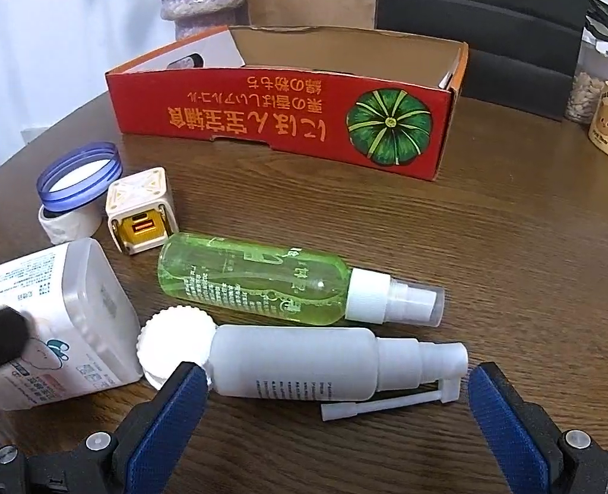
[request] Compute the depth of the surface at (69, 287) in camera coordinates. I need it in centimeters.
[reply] 10.4 centimeters
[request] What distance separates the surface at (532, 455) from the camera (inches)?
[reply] 2.3 inches
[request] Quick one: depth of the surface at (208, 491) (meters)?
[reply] 0.109 meters
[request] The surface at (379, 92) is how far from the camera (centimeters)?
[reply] 21.5 centimeters
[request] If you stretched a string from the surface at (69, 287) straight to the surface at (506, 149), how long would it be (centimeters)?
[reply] 33.7 centimeters
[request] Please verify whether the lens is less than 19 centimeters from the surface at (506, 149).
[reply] No
